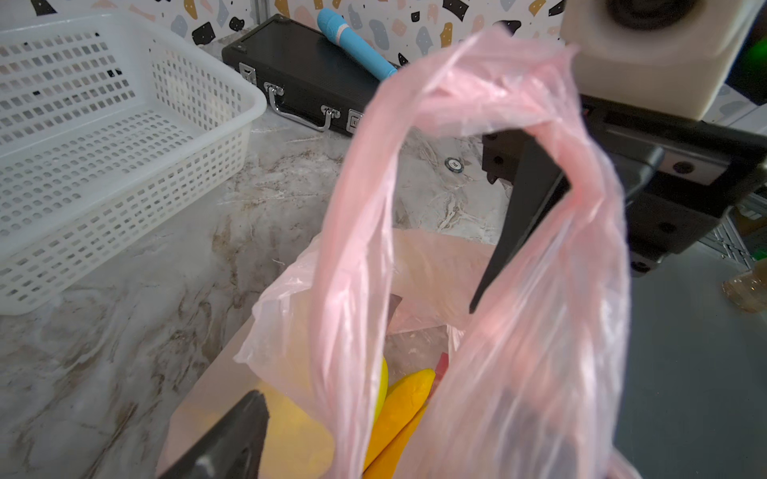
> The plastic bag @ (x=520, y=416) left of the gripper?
no
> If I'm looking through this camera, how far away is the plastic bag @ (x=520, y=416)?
about 0.069 meters
